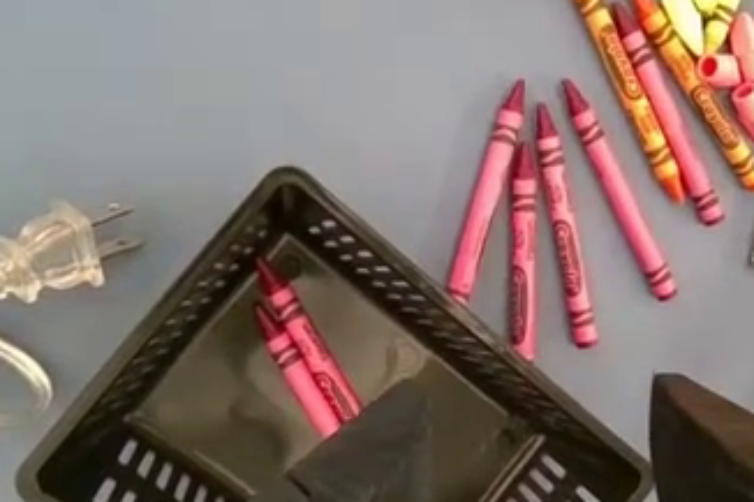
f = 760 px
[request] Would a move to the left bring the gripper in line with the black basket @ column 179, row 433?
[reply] Yes
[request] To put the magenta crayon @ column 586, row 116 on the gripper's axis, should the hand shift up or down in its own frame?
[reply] You'd move up.
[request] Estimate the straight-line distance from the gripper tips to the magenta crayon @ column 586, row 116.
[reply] Around 18.6 cm to the magenta crayon @ column 586, row 116.
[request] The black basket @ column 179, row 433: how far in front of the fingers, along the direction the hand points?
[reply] Estimated 12.5 cm.
